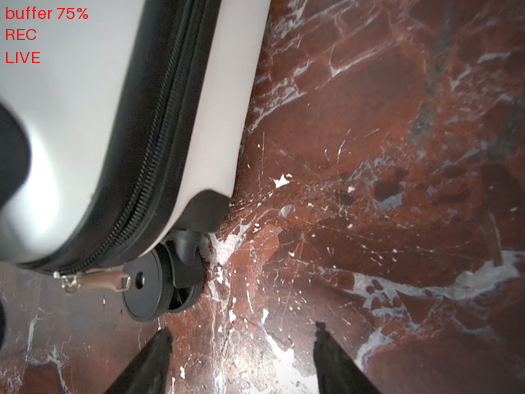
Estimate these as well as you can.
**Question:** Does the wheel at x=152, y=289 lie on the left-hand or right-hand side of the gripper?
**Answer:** left

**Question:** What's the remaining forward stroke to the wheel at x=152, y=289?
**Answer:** ~6.7cm

